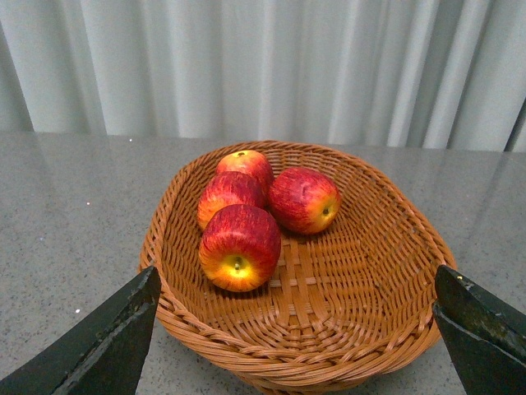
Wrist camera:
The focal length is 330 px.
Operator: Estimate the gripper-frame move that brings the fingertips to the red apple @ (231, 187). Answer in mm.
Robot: left 38 mm, down 74 mm, forward 199 mm
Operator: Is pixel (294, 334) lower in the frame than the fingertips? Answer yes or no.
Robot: yes
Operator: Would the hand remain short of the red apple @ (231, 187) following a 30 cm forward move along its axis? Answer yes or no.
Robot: no
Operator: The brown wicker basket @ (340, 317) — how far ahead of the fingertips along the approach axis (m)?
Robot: roughly 0.102 m
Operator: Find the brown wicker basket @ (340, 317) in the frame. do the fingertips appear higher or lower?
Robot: higher
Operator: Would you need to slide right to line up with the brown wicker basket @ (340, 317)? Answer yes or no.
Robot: yes
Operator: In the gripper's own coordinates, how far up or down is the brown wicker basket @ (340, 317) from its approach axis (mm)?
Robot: down 140 mm
